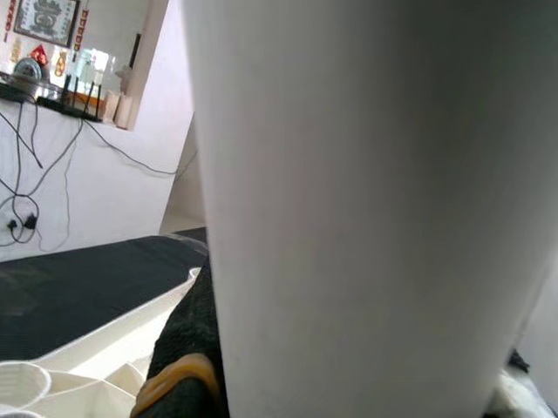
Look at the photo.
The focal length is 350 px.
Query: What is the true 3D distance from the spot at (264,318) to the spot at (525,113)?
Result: 4.9 cm.
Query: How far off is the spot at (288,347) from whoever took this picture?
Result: 6.0 cm.
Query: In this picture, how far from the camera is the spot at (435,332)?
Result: 5.6 cm.
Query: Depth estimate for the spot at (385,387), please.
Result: 6.0 cm.
